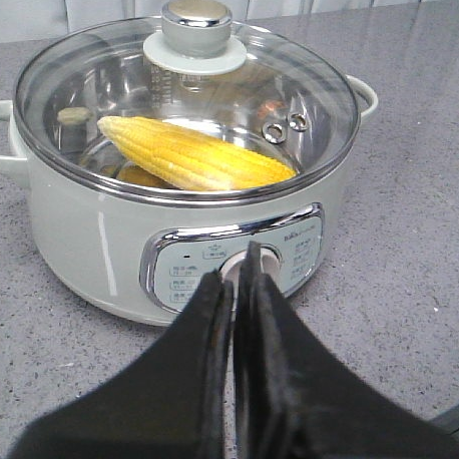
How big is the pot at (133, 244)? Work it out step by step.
Actual size ≈ 25.7 cm
Opposite edges: (49, 266), (314, 54)
Size in the image = √((314 - 49)² + (266 - 54)²) = 339 px
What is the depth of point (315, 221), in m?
0.30
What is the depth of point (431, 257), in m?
0.43
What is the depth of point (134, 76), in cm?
42.4
